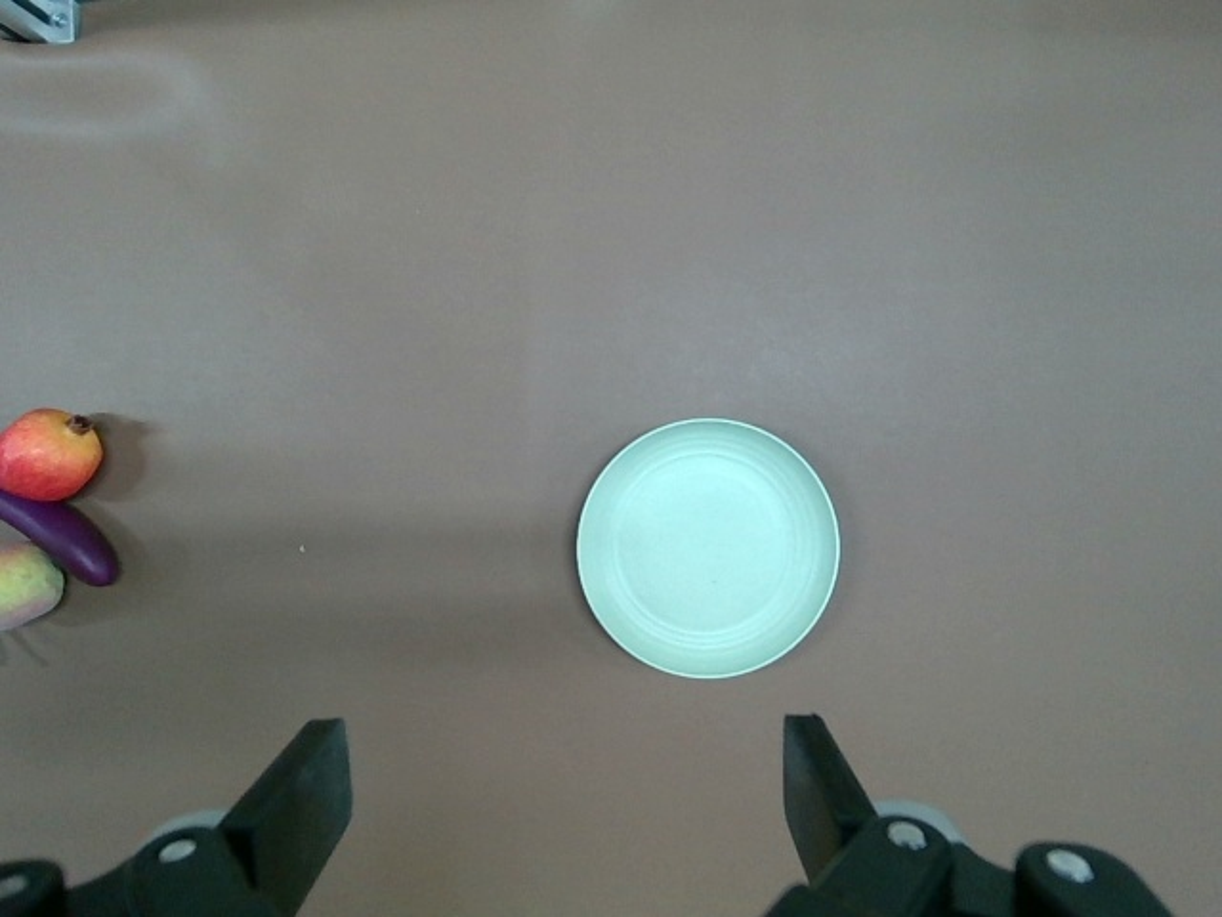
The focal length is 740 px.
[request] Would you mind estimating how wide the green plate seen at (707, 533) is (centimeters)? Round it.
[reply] 23 centimeters or so.
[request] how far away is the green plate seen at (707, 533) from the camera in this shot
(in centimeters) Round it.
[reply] Close to 65 centimeters.
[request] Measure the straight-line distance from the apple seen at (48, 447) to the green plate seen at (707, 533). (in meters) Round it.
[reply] Just about 0.56 meters.
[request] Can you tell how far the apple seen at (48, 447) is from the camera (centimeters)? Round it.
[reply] That's 62 centimeters.
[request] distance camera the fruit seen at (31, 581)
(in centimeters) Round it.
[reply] 62 centimeters.
